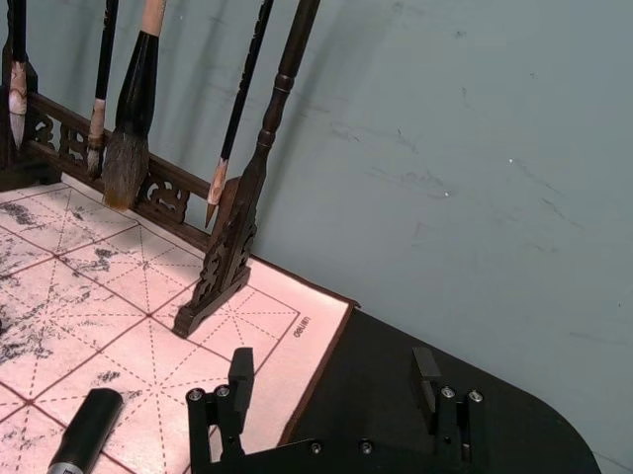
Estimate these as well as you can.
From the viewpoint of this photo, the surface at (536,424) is 35 cm away.
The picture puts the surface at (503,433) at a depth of 33 cm.
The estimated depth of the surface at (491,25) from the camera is 32 cm.
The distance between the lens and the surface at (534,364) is 39 cm.
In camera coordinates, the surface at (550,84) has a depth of 32 cm.
